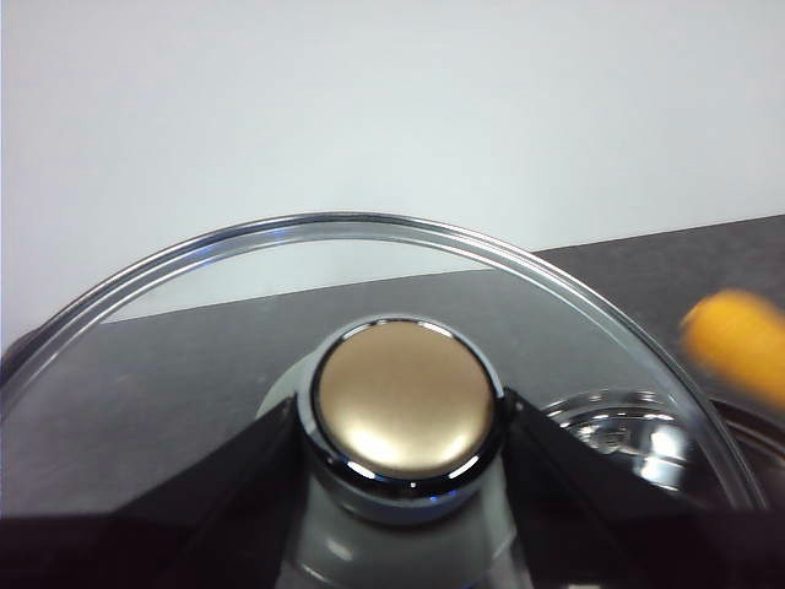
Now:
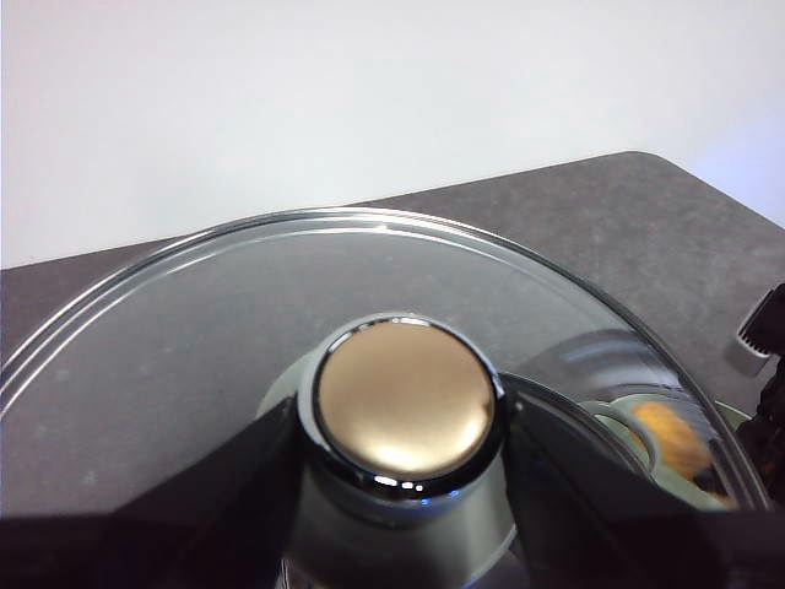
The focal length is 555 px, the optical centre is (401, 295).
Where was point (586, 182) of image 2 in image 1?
out of view
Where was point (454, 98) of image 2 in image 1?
[665, 141]
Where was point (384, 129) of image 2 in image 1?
[590, 172]
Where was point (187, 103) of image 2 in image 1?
[418, 155]
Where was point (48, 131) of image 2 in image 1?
[314, 181]
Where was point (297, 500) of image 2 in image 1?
on the gripper
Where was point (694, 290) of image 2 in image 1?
out of view
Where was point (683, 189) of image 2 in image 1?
out of view
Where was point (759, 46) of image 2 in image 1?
out of view
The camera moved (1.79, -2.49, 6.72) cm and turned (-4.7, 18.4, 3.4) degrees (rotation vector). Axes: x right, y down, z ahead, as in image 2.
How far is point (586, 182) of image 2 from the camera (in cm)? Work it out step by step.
In image 1: out of view, so can't triangulate
Depth ≈ 95.8 cm
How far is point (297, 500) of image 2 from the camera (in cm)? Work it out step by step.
In image 1: it moves with the camera, so can't triangulate
Depth ≈ 11.6 cm
